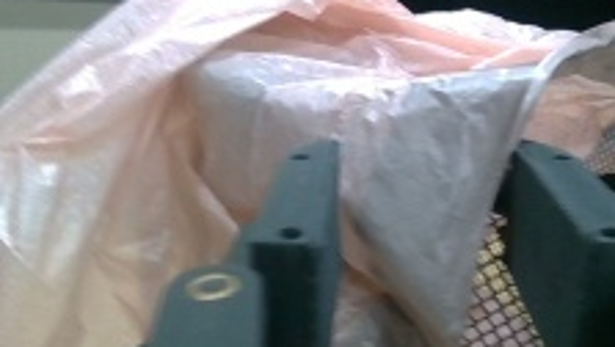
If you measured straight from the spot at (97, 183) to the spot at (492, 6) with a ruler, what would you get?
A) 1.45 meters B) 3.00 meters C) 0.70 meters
A) 1.45 meters
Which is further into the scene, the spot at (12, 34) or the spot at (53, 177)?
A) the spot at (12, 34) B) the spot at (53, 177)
A) the spot at (12, 34)
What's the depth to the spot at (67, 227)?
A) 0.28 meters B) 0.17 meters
B) 0.17 meters
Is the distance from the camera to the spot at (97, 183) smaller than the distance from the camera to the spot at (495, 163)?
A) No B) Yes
A) No
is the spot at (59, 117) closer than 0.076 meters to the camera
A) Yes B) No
B) No
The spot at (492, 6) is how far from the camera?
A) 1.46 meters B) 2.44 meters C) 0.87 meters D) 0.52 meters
A) 1.46 meters
